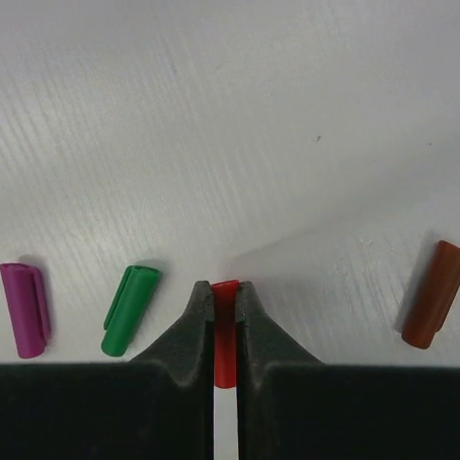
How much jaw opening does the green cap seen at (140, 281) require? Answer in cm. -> I'd put it at 1.4 cm.
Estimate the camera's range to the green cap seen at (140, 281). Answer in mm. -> 159 mm or so.
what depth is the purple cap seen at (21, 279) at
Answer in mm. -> Somewhere near 165 mm.
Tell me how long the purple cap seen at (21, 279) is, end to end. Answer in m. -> Approximately 0.041 m.
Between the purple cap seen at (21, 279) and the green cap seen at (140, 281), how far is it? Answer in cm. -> I'd say 5.1 cm.
